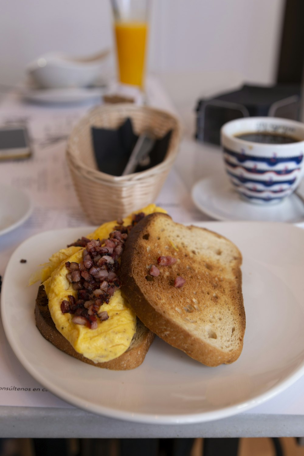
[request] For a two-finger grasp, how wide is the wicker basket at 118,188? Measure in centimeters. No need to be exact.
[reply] 14 centimeters
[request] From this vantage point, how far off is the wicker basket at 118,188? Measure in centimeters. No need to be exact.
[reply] 60 centimeters
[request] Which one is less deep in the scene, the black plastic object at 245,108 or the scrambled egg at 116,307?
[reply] the scrambled egg
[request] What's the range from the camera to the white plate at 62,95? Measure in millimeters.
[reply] 1033 millimeters
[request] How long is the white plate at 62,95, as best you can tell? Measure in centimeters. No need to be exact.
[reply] 14 centimeters
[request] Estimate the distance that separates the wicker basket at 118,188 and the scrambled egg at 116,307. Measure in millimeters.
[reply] 163 millimeters
